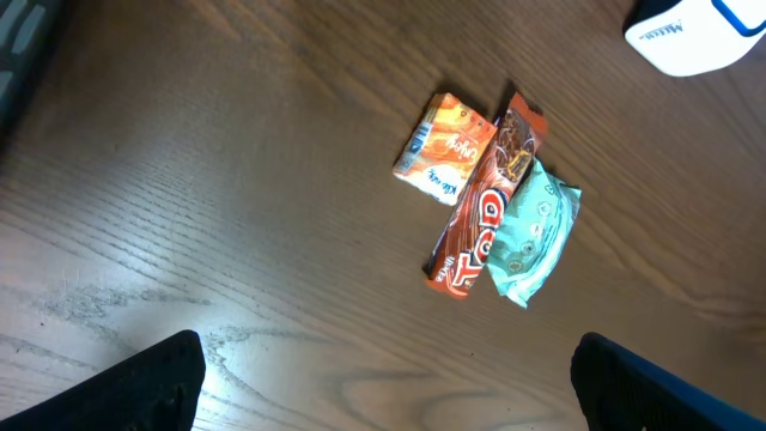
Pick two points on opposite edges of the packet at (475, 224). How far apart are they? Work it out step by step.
Real size ≈ 16.9 cm
Endpoints: (442, 291), (532, 111)
Apparent size = √((532 − 442)² + (291 − 111)²) = 201 px
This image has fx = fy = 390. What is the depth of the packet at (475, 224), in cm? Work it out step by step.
Depth = focal length × real size / apparent size = 390 × 16.9 / 201 = 32.8 cm
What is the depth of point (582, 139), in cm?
36.7
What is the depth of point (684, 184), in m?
0.422
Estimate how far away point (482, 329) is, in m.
0.387
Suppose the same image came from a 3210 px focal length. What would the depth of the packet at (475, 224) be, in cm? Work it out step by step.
Depth = focal length × real size / apparent size = 3210 × 16.9 / 201 = 269.9 cm
